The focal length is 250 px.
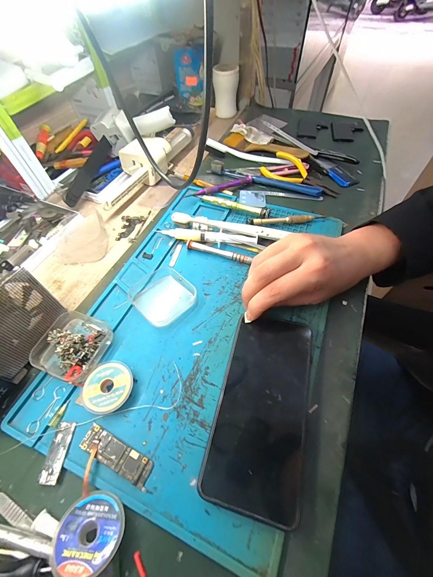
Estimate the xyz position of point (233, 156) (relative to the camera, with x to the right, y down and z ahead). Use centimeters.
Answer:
(3.0, -24.0, 44.7)

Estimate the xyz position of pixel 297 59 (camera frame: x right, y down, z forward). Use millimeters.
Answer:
(301, -852, 918)

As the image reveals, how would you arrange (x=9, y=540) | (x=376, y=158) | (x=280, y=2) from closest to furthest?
(x=9, y=540)
(x=376, y=158)
(x=280, y=2)

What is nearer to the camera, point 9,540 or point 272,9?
point 9,540

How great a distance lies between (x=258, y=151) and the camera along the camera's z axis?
452 mm

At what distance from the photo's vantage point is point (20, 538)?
17.3 cm

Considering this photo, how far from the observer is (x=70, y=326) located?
0.267 meters

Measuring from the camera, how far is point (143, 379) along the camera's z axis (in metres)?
0.238

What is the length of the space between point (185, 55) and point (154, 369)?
54.6cm

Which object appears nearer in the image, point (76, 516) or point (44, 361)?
point (76, 516)

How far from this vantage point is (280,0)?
82.4 cm

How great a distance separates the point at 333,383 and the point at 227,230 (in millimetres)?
219

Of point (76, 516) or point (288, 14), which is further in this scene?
point (288, 14)

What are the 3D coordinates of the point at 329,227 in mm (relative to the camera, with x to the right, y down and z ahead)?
(158, -85, 344)

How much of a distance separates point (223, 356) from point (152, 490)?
11.9cm

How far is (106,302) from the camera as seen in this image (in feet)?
0.946

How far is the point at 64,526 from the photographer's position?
0.563 feet

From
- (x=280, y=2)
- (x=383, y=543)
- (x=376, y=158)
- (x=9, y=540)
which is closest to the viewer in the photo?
(x=9, y=540)

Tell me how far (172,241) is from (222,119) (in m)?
0.388

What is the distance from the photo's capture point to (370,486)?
1.201ft

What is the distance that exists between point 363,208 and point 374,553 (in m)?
0.453

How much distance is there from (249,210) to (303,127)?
0.286 meters

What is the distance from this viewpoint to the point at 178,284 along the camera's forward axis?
297mm
